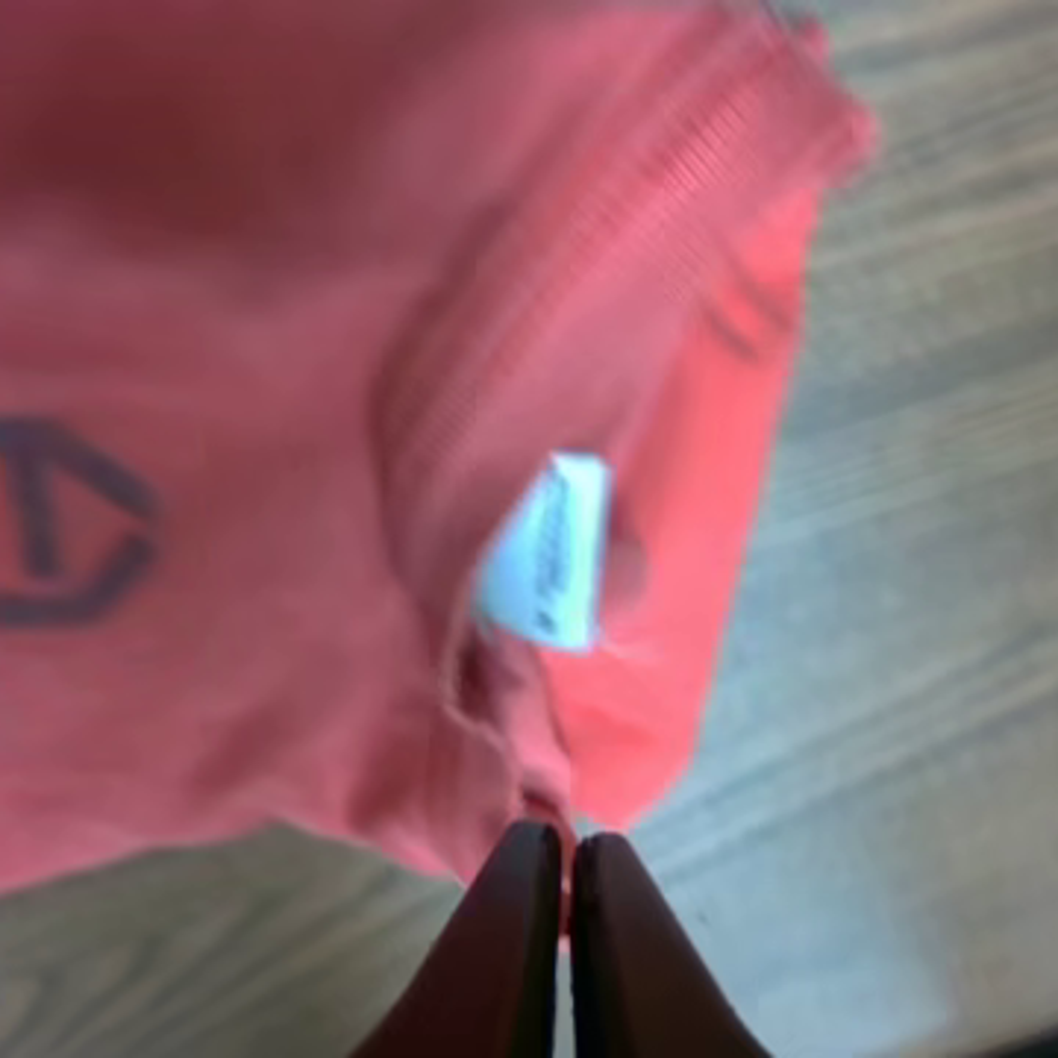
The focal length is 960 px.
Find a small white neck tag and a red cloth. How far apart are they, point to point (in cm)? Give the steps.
Small white neck tag: at (542, 577), depth ≈ 14.6 cm
Red cloth: at (148, 295), depth ≈ 12.9 cm
Gap in the image plane ≈ 6.6 cm
Depth gap = 14.6 - 12.9 = 1.7 cm
Total distance = sqrt(gap in the image plane^2 + depth gap^2) = sqrt(6.6^2 + 1.7^2) = 6.8 cm
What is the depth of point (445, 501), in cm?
14.3
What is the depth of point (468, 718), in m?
0.17
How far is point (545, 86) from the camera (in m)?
0.12
